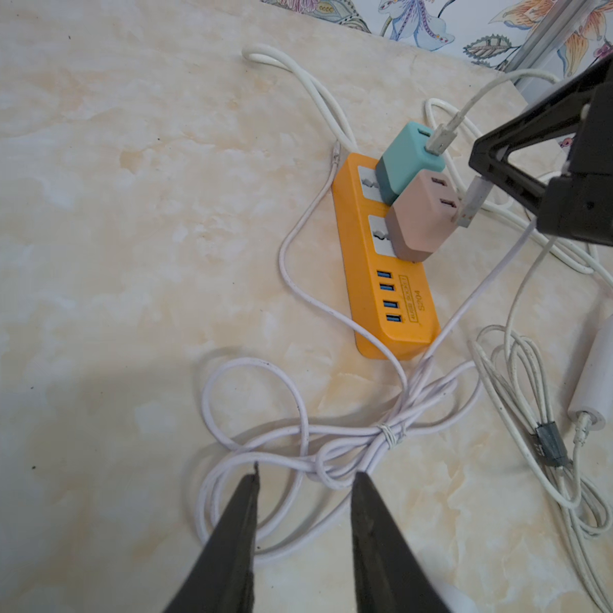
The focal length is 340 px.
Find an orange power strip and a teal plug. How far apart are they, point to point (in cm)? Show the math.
Orange power strip: at (392, 307), depth ≈ 22.3 cm
Teal plug: at (405, 158), depth ≈ 24.2 cm
Offset across the image ≈ 9.9 cm
Depth offset = 24.2 − 22.3 = 1.9 cm
Straight-line distance = √(offset across the image² + depth offset²) = √(9.9² + 1.9²) = 10.1 cm
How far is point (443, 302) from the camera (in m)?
0.291
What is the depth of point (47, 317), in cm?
17.6
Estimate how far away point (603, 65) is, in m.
0.126
